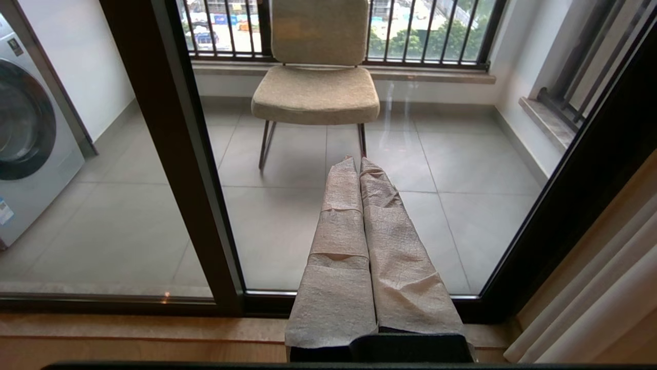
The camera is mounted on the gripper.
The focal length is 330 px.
Q: From the camera's point of view, is the spot at <514, 322> more than 200 cm away?
A: no
Q: Can you estimate how far the spot at <514, 322> is from the spot at <279, 289>? Roughly is fine.
A: 79 cm
Q: how far apart the spot at <33, 315> and the spot at <282, 309>
Roughly is fine.
A: 82 cm
Q: Which one is more in the foreground, the spot at <185, 167> or the spot at <279, 289>?
A: the spot at <185, 167>
Q: What's the camera's distance to the spot at <234, 319>? Roughly is fine.
A: 115 cm
Q: Tell me the distance from the viewpoint to the spot at <197, 354>. Roughly is fine.
A: 105 cm
